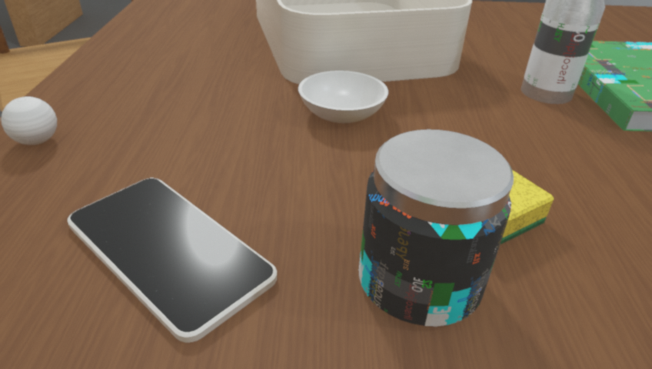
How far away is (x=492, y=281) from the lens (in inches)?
12.85

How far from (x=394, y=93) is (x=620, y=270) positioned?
29.8 centimetres

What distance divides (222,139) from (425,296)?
266 millimetres

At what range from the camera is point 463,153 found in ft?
0.905

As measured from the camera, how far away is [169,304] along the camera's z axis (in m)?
0.293

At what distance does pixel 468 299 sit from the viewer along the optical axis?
0.282 metres

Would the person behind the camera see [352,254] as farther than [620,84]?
No

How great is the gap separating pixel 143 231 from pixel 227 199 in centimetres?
7.1

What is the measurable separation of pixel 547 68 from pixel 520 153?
0.427ft

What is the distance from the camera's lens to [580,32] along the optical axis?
1.627ft

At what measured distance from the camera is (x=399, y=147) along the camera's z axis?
27.9 cm

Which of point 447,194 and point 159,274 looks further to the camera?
point 159,274

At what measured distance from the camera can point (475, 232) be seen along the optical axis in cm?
24.9

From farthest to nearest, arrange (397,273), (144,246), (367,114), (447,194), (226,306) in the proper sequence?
1. (367,114)
2. (144,246)
3. (226,306)
4. (397,273)
5. (447,194)

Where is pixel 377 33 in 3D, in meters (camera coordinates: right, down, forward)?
(0.057, -0.168, 0.541)

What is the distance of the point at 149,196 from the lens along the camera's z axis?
1.236 ft

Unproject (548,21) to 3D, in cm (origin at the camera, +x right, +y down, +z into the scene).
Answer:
(23.2, -16.9, 50.8)

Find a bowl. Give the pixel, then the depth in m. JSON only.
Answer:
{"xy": [343, 95], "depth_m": 0.530}

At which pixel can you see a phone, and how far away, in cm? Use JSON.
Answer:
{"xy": [173, 257], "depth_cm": 32.5}
